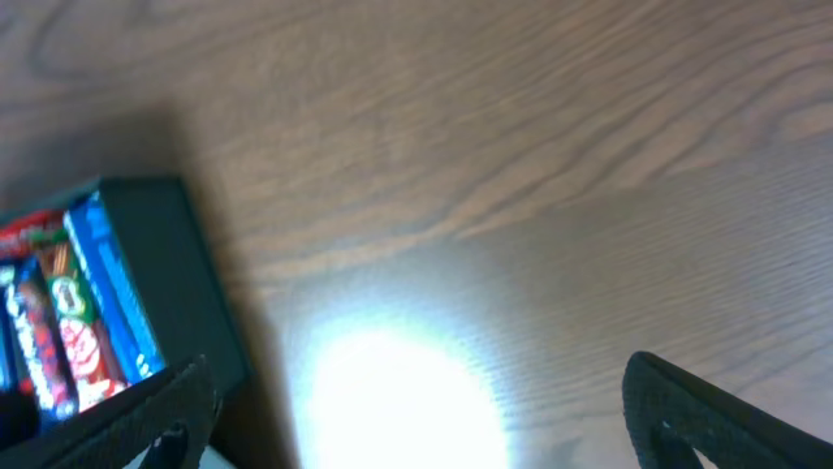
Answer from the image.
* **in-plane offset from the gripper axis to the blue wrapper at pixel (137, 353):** 7.5 in left, 4.9 in down.
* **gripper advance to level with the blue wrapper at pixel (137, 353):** 6.0 in.
